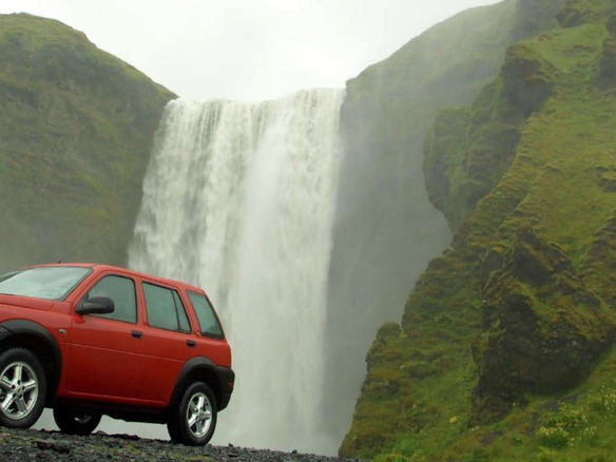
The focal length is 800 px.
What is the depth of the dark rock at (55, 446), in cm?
691.4
